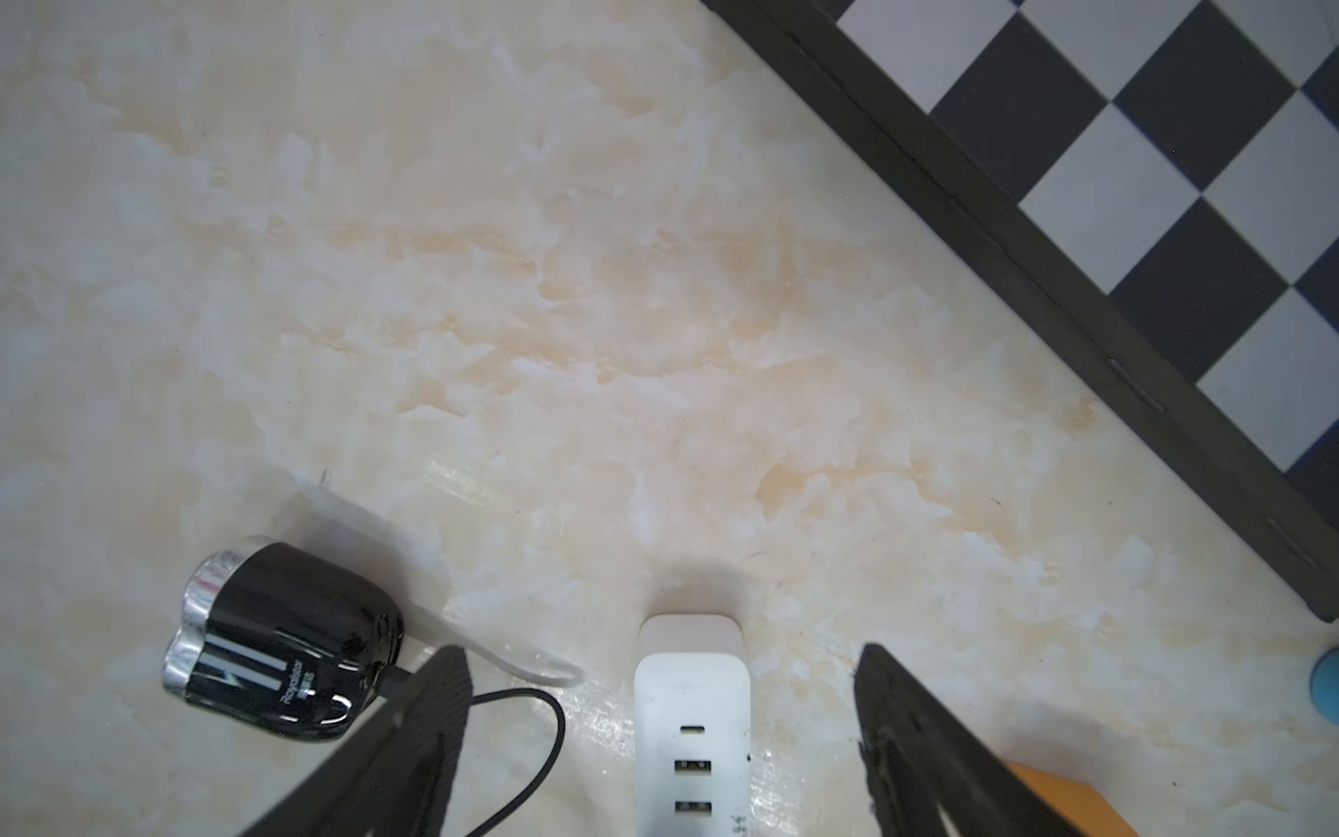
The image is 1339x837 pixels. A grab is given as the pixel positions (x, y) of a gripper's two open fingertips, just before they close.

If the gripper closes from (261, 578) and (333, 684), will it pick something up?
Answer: No

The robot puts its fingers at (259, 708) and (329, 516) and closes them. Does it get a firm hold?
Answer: Yes

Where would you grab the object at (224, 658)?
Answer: [[249, 513], [359, 733]]

